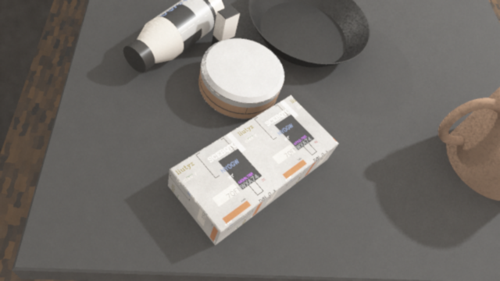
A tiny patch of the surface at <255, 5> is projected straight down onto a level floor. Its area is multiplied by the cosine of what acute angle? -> ~55°
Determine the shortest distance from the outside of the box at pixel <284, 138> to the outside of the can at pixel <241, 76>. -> ~0.9 centimetres
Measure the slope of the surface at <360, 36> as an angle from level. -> ~55°
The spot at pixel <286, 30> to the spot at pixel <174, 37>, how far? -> ~15.2 centimetres
